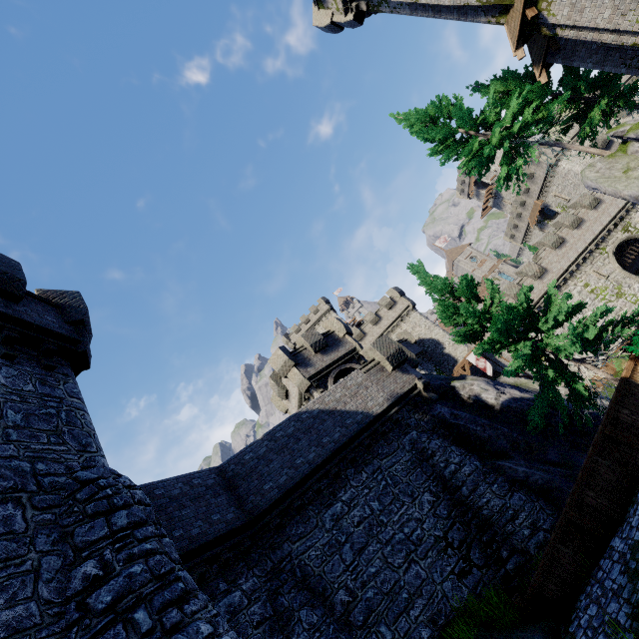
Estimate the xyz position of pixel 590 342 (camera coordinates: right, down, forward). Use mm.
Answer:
(9982, 864, 11766)

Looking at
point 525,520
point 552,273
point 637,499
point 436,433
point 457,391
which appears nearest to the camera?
point 637,499

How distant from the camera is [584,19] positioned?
12.7 metres

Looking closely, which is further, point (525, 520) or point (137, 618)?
point (525, 520)

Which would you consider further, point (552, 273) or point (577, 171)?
point (577, 171)

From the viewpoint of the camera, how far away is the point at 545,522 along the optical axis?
37.9 feet

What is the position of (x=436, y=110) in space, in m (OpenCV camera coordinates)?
(7.36, -13.11, 20.03)

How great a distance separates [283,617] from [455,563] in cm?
649

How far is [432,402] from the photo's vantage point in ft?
53.9

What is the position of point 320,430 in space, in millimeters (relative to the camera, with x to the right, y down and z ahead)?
(69, 5118, 14688)

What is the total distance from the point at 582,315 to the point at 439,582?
29.9 meters

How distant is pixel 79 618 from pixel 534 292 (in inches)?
1501

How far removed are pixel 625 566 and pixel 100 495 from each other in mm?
12333

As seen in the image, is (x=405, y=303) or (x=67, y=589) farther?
(x=405, y=303)

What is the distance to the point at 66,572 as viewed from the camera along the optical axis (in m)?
5.43

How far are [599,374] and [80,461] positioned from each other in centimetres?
1634

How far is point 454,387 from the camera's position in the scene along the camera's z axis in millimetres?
17594

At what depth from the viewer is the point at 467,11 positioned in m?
15.8

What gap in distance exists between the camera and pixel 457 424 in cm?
1538

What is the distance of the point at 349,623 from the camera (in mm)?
10531

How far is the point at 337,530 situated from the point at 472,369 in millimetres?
30411

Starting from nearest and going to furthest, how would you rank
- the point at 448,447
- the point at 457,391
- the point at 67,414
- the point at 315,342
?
the point at 67,414
the point at 448,447
the point at 457,391
the point at 315,342

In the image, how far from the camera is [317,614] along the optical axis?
33.2 ft
